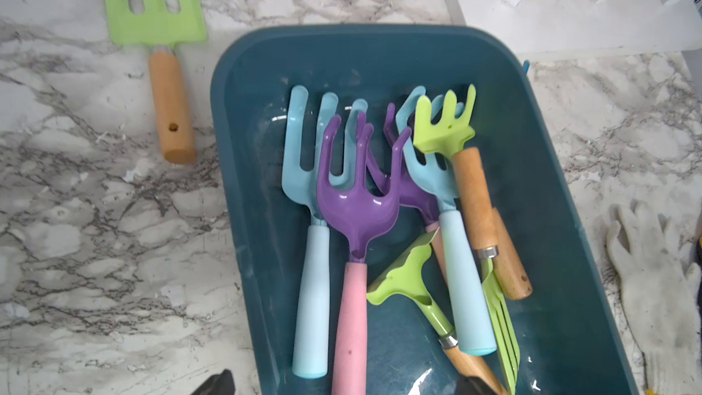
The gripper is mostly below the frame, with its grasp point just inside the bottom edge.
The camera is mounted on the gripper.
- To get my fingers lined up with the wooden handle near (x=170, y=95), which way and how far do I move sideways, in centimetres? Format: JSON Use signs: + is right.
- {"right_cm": -12.5}
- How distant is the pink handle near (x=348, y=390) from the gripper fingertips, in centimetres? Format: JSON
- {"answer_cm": 10.7}
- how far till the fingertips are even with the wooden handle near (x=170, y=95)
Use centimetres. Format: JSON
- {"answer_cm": 15.8}
